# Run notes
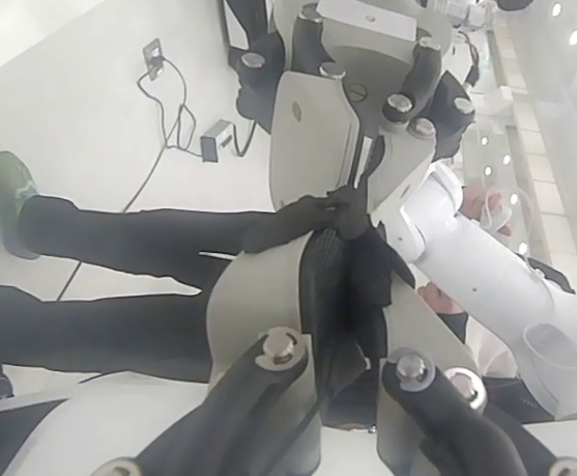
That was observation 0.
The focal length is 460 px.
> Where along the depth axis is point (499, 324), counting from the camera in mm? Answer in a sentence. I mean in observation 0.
In camera coordinates, point (499, 324) has a depth of 463 mm.
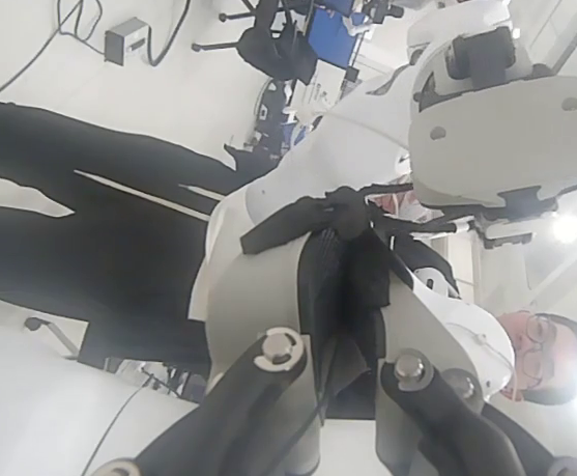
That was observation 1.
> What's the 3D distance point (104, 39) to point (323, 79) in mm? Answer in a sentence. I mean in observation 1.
The Euclidean distance from point (104, 39) to point (323, 79) measures 2659 mm.
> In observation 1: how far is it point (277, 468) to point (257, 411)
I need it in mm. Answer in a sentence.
The distance separating point (277, 468) and point (257, 411) is roughly 12 mm.
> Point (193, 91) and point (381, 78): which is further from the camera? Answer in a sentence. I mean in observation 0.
Between point (193, 91) and point (381, 78), the greater distance from the camera belongs to point (193, 91).
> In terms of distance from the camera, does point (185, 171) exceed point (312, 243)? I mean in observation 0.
Yes.
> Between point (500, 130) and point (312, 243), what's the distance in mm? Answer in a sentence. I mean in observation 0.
The distance separating point (500, 130) and point (312, 243) is roughly 6521 mm.
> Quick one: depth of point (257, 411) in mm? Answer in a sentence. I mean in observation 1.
Looking through the camera, point (257, 411) is about 84 mm away.
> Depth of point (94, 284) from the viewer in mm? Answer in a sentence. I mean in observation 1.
Seen from the camera, point (94, 284) lies at a depth of 827 mm.
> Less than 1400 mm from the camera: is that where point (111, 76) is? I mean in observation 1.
No.
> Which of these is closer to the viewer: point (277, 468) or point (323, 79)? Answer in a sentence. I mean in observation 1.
Of point (323, 79) and point (277, 468), the one nearer the lens is point (277, 468).
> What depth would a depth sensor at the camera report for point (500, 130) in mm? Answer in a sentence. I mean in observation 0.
Along the camera's viewing axis, point (500, 130) is 5801 mm out.
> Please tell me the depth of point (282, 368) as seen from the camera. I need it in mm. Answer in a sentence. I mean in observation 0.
The distance between the lens and point (282, 368) is 91 mm.
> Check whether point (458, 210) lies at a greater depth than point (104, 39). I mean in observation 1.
No.
